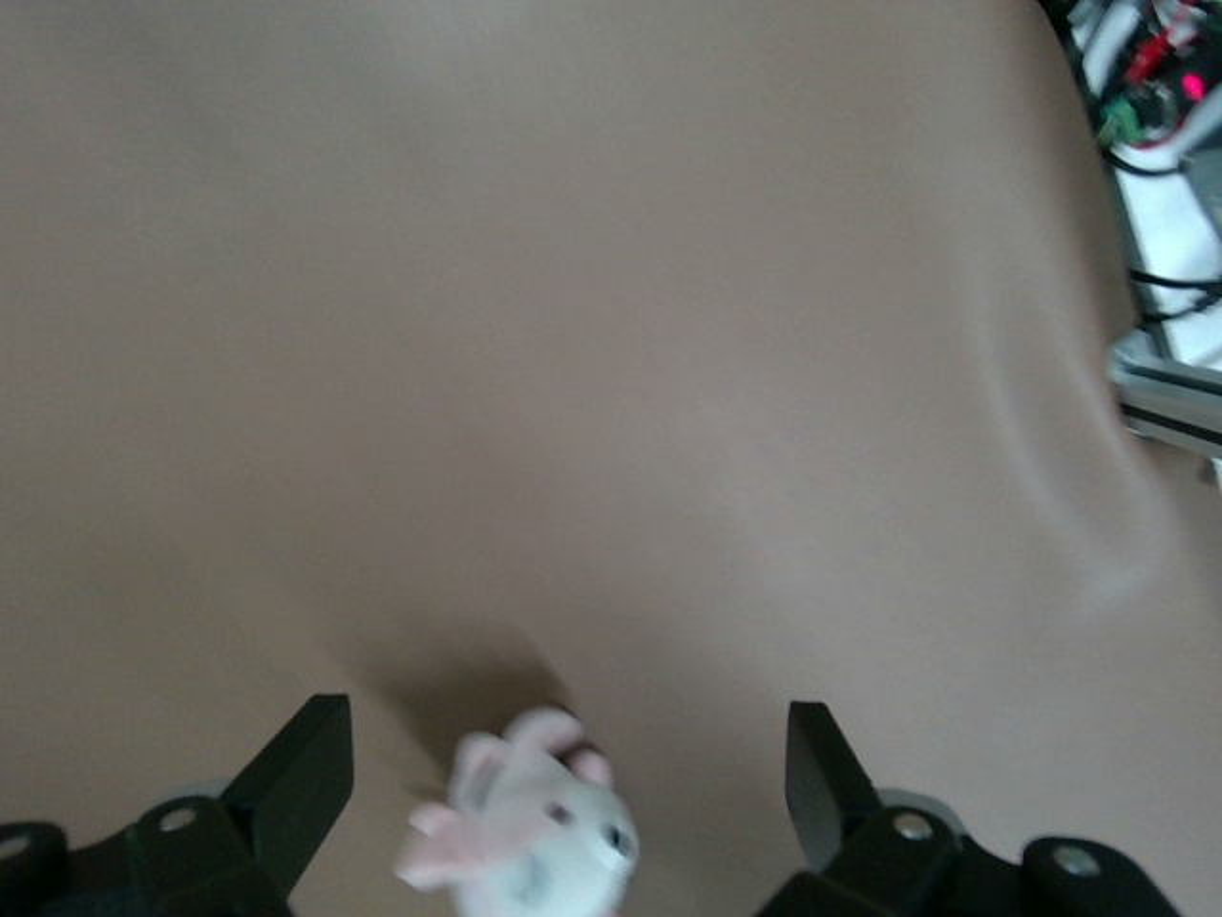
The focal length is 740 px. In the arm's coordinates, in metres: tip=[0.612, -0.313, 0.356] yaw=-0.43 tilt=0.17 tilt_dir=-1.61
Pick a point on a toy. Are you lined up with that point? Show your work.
Toy: pixel (531, 839)
Going straight down, the gripper lands at: (567, 435)
Gap right in the image: about -0.031 m
Gap up in the image: about -0.231 m
Image right, in the arm's axes = (cos(yaw), sin(yaw)) = (cos(-0.43), sin(-0.43)) = (0.909, -0.417)
Image up, in the arm's axes = (-sin(yaw), cos(yaw)) = (0.417, 0.909)
Move = gap right * image right + gap up * image up = -0.031 * (0.909, -0.417) + (-0.231) * (0.417, 0.909) = (-0.125, -0.197) m
Target = tip + move = (0.612, -0.313) + (-0.125, -0.197) = (0.487, -0.510) m
Length of the move = sqrt((-0.125)^2 + (-0.197)^2) = 0.233 m
Lined up (within 0.02 m)? 0.233 >= 0.02, so no
